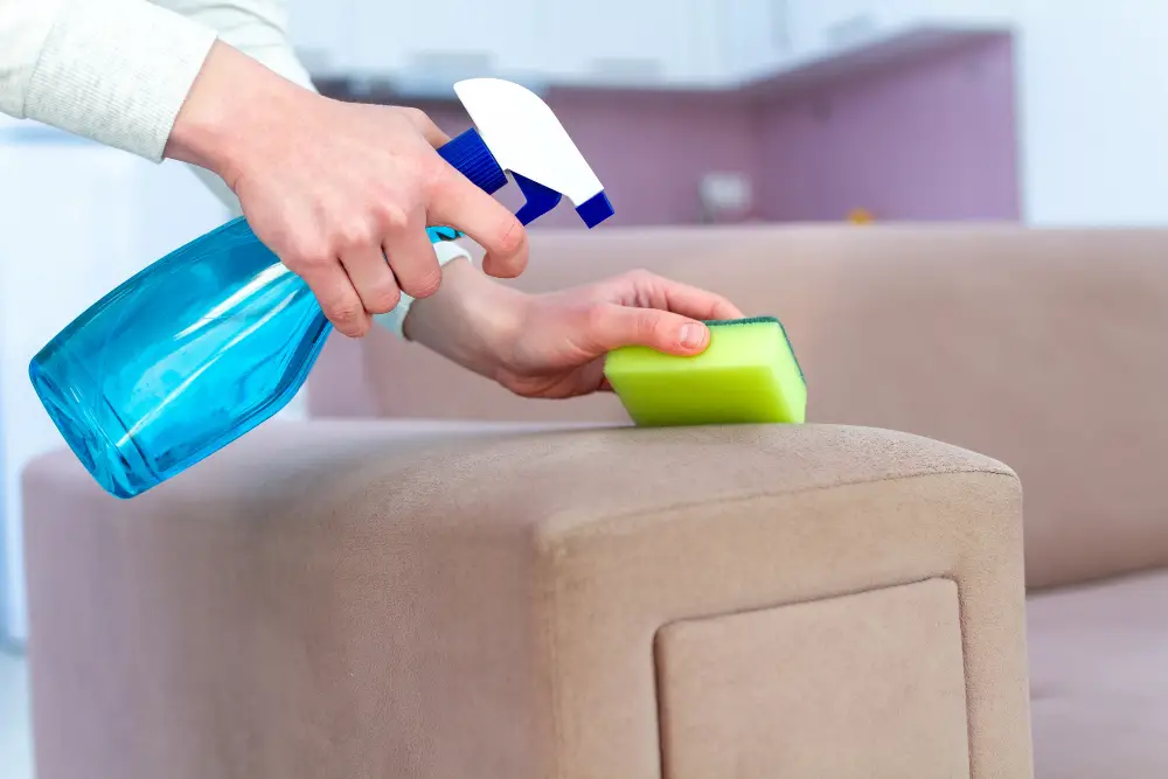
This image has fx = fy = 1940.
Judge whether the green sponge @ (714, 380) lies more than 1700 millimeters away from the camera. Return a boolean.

False

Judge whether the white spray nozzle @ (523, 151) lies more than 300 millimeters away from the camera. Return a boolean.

True

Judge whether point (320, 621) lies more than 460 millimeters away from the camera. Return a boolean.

True

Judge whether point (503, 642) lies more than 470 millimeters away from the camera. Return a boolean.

True

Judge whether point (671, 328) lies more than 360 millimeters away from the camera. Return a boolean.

True

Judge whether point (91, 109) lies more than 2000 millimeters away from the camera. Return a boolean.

False

